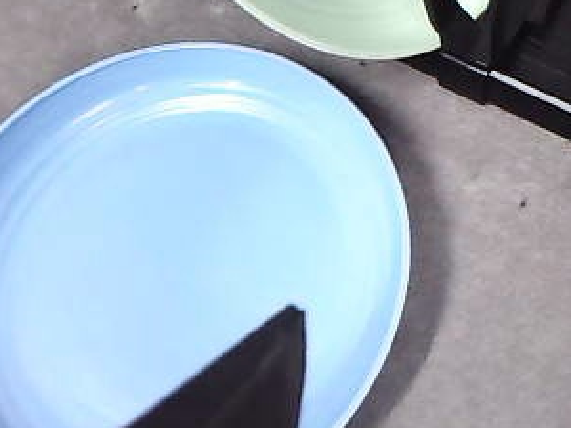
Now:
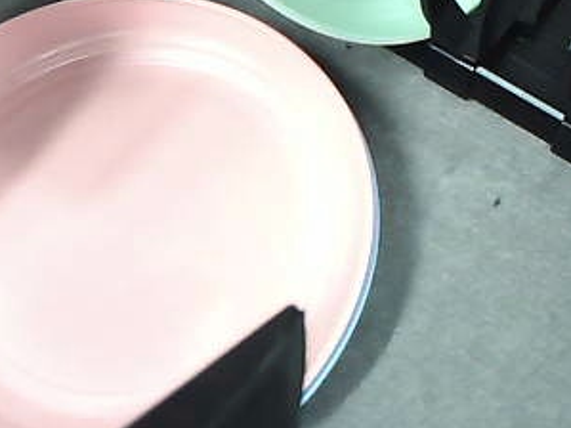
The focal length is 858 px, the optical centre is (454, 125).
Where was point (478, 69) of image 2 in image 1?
[492, 73]
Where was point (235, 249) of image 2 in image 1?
[269, 274]
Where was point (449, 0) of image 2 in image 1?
[456, 8]
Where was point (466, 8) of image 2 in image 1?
[474, 14]
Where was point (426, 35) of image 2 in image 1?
[437, 44]
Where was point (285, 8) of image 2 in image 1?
[293, 32]
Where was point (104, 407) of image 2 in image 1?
out of view
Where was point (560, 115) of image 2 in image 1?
out of view
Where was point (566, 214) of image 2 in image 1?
out of view
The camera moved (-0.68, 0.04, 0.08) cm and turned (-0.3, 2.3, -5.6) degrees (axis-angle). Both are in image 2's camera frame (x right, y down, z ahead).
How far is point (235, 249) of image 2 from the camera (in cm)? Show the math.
Same point in image 1: (269, 274)
Lens distortion: small
With the camera's turn undone = (269, 274) rotated by (0.3, -2.3, 5.6) degrees = (219, 250)
Shift in x = 219 - 235 = -16 px
Pixels from centre = 219 - 454 = -235 px
Depth = (focal length · move right - pixels from centre · move ahead) / shift = (858 · (-0.68) - (-235) · 0.08) / (-16) = (-583.44 - (-18.8)) / (-16) = -564.64 / (-16) = 35.3 cm
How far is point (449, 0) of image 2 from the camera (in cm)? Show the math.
Same point in image 1: (456, 8)
Lens distortion: small
With the camera's turn undone = (456, 8) rotated by (0.3, -2.3, 5.6) degrees = (433, 2)
Shift in x = 433 - 449 = -16 px
Pixels from centre = 433 - 454 = -21 px
Depth = (focal length · move right - pixels from centre · move ahead) / shift = (858 · (-0.68) - (-21) · 0.08) / (-16) = (-583.44 - (-1.68)) / (-16) = -581.76 / (-16) = 36.4 cm
